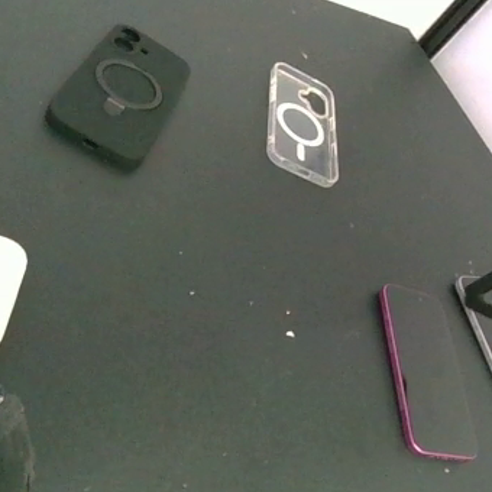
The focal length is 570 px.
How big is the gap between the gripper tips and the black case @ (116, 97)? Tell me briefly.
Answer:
About 15.1 inches from the black case @ (116, 97).
